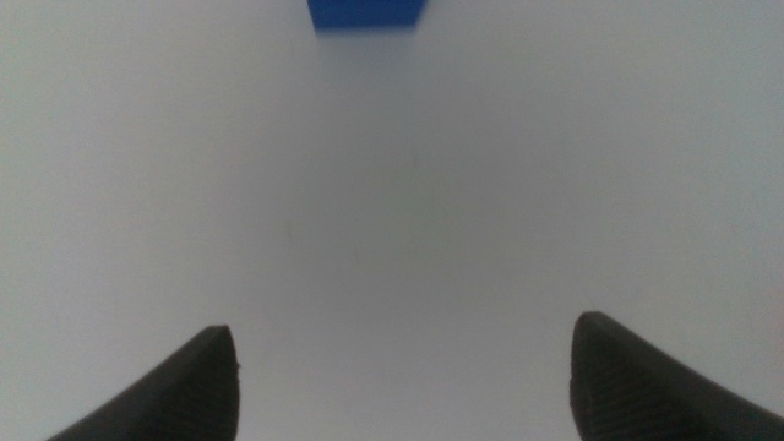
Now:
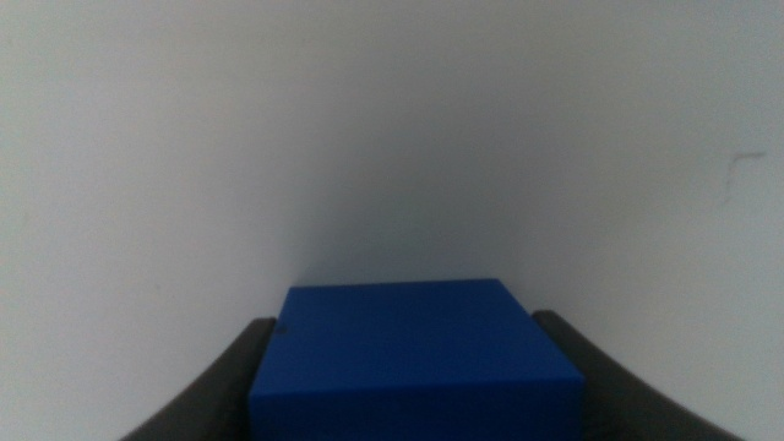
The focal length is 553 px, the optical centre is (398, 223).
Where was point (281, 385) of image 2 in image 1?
on the gripper
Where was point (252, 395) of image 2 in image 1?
on the gripper
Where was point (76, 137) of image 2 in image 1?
out of view
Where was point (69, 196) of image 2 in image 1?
out of view
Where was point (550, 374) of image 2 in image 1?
on the gripper
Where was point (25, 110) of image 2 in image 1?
out of view
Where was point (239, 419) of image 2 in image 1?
on the gripper
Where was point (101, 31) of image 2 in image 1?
out of view
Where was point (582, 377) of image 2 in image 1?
on the gripper
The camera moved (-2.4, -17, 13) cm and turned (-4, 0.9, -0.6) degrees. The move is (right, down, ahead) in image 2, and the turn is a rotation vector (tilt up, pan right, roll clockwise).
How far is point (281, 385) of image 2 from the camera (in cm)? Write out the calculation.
Match in image 1: it moves with the camera, so can't triangulate
Estimated depth ≈ 8.8 cm
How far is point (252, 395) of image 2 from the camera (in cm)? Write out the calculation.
Match in image 1: it moves with the camera, so can't triangulate
Estimated depth ≈ 8.6 cm
